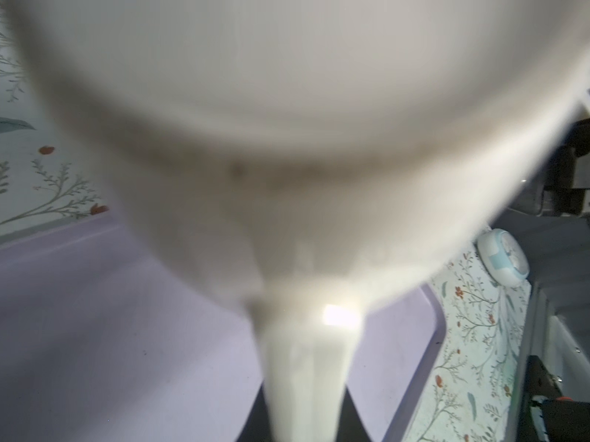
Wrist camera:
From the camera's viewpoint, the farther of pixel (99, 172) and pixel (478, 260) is pixel (478, 260).
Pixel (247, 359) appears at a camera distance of 18.9 cm.
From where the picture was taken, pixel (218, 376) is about 17.6 cm away.
